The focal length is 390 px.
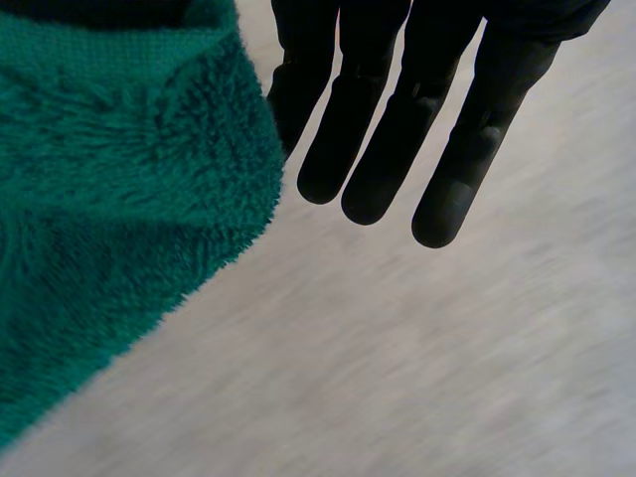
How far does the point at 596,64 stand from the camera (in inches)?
28.16

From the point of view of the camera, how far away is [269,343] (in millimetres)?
531

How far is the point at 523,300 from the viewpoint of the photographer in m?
0.619

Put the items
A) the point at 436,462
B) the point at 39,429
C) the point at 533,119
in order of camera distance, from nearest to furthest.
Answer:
the point at 39,429, the point at 436,462, the point at 533,119

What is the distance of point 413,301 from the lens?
581 millimetres

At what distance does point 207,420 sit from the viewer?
1.647 feet

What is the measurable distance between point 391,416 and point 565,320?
13.06 inches

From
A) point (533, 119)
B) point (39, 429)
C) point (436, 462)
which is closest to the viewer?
point (39, 429)

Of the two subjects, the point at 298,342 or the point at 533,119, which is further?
the point at 533,119

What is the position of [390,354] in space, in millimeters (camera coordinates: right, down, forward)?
(109, 171, 564)

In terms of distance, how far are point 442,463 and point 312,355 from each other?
24.8cm

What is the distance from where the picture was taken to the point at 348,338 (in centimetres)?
55.4

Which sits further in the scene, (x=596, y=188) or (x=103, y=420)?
(x=596, y=188)

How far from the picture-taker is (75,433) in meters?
0.470

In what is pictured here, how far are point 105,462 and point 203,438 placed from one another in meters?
0.116

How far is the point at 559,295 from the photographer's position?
24.96 inches

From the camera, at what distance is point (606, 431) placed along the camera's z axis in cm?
61.8

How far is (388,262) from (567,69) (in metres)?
0.502

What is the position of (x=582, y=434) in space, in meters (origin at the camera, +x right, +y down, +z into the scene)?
(0.421, 0.313, 0.609)

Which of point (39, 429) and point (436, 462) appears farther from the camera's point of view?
point (436, 462)

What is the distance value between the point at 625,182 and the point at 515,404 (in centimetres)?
44.5

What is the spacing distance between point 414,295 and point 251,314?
24.0 cm

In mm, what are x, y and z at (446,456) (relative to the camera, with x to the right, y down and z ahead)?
(191, 319, 560)
